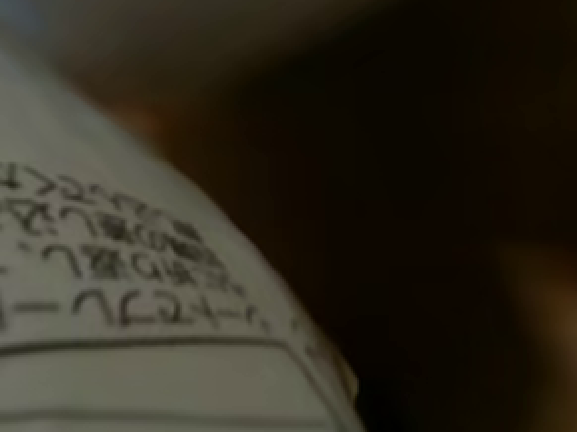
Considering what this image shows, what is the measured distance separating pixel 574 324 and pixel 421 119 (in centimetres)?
3.8

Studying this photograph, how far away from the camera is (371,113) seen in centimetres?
10.5

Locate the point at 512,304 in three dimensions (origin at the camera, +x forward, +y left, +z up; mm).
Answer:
(100, -35, -14)

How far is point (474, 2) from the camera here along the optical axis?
8.4 centimetres

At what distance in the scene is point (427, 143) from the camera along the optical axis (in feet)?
0.33

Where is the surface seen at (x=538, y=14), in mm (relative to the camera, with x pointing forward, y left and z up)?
(78, -31, 25)

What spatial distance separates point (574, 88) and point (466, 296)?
0.04 metres

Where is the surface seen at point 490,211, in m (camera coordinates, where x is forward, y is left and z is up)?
(0.095, -0.031, 0.001)

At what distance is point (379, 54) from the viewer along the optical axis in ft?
0.32

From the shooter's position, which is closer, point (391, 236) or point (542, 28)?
point (542, 28)

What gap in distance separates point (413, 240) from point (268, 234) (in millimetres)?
40

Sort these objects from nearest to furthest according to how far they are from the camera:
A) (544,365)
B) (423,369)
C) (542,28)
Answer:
1. (542,28)
2. (544,365)
3. (423,369)

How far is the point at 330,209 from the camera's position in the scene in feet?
0.40

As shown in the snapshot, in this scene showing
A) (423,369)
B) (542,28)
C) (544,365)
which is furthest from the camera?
(423,369)

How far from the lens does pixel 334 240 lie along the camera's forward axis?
12.5cm

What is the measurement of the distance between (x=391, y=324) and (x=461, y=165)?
0.129 ft

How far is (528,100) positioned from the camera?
0.08 meters

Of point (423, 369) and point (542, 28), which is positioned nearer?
point (542, 28)

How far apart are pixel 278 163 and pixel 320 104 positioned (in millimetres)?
20

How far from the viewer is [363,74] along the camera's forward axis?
103 mm

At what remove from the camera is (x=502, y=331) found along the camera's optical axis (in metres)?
0.10

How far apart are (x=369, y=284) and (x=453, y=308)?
19mm

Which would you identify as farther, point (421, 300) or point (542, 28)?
point (421, 300)
